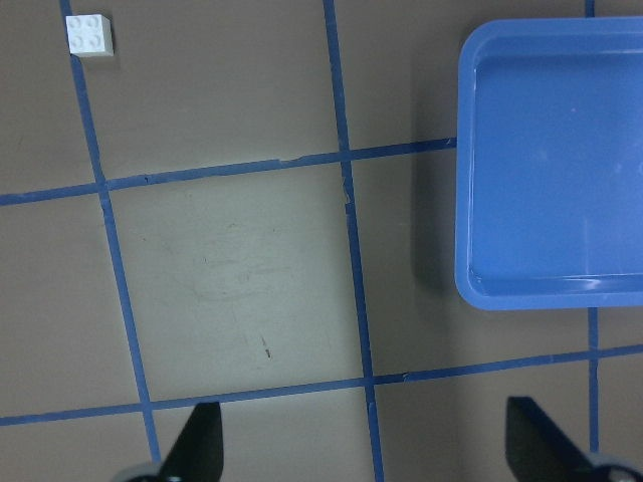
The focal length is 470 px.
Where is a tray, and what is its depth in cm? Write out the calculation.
Location: (550, 201)
Opposite edges: (549, 20), (549, 307)
Apparent size = 307 − 20 = 287 px
Real size ≈ 26.1 cm
Depth = focal length × real size ÷ apparent size = 470 × 26.1 ÷ 287 = 42.7 cm
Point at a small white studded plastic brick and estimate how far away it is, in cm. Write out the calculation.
Location: (87, 30)
Opposite edges: (68, 37), (110, 34)
Apparent size = √((110 − 68)² + (37 − 34)²) = 42 px
Real size ≈ 3.6 cm
Depth = focal length × real size ÷ apparent size = 470 × 3.6 ÷ 42 = 40.3 cm
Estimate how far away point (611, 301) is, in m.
0.450
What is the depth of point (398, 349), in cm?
49.2
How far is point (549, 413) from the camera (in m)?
0.507
